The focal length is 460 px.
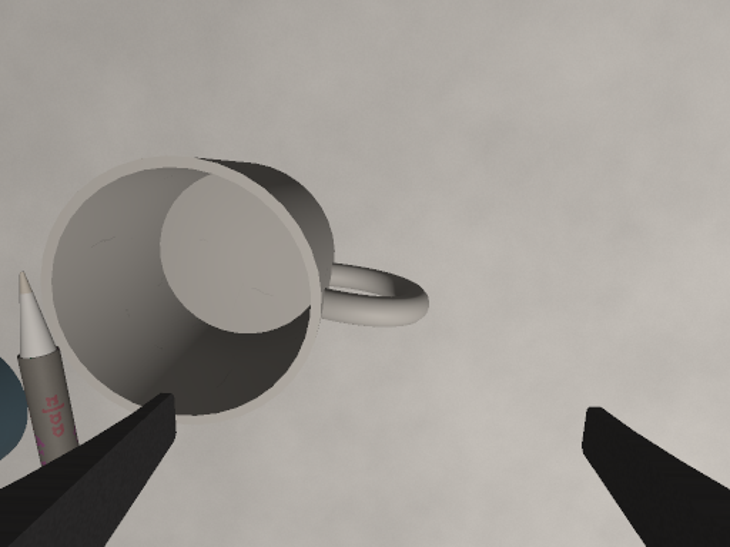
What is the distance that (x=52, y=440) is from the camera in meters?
0.208

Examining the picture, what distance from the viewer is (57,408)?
0.681 feet

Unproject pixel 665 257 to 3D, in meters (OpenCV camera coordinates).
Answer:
(0.136, -0.007, 0.210)

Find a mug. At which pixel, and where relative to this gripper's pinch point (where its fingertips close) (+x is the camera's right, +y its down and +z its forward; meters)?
(203, 285), offset (-0.075, -0.033, 0.086)

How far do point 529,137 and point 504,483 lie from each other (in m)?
0.168

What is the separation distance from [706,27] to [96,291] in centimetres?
25.4

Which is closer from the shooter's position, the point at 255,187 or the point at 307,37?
the point at 255,187

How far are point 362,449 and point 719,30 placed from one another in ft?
0.787

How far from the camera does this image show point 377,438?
0.227m

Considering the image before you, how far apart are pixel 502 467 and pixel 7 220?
0.256 m

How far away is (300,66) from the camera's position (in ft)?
0.624

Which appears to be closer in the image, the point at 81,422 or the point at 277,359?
the point at 277,359

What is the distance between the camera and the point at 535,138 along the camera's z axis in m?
0.198

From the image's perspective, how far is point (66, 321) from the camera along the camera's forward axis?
13.6 cm

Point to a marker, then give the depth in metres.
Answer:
[44, 381], 0.203 metres

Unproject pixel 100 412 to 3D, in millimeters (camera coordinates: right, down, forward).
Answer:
(-127, 67, 222)

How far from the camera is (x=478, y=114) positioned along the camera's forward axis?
195 millimetres

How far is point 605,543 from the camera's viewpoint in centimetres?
24.2
